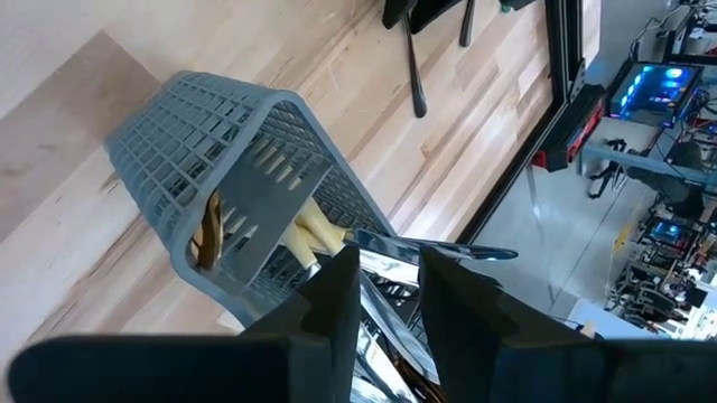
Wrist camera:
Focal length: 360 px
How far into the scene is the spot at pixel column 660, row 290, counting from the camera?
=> 3.800 m
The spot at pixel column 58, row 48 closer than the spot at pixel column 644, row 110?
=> yep
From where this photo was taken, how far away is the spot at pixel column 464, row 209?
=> 0.608 m
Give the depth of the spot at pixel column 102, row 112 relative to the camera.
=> 0.234 m
